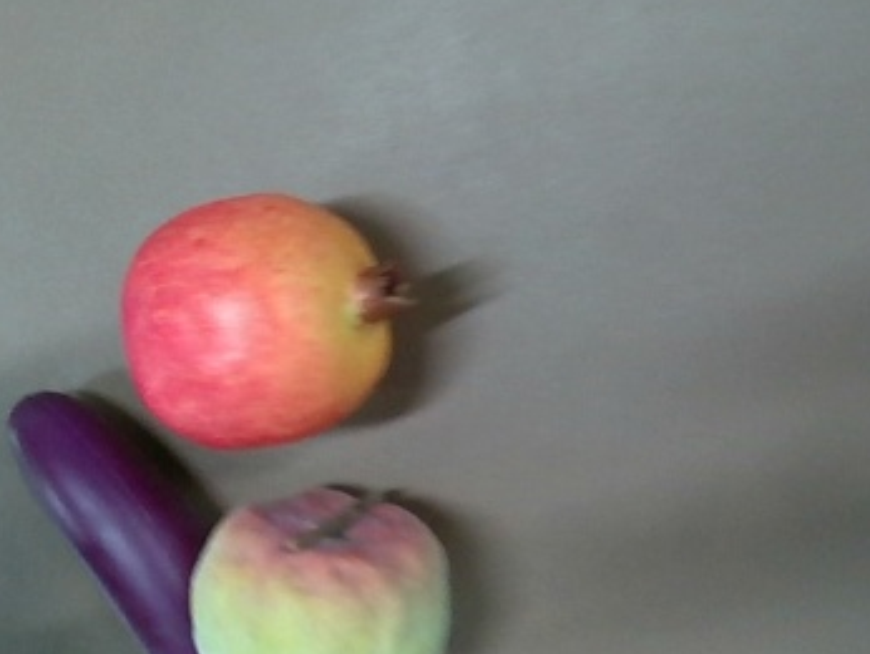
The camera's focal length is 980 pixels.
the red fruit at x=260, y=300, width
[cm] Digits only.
7.9
